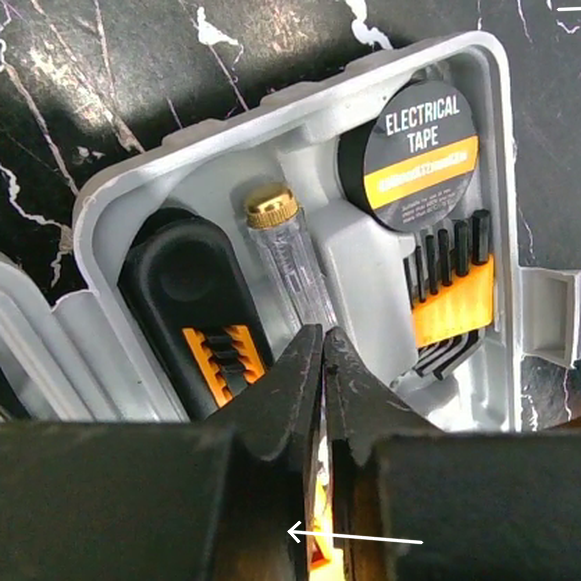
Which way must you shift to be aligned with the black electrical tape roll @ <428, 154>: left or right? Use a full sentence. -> To center on the black electrical tape roll @ <428, 154>, the arm must translate right.
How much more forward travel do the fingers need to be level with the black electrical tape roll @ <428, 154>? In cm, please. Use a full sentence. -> Along the tool axis, the black electrical tape roll @ <428, 154> sits beyond the tool tip by 4.1 cm.
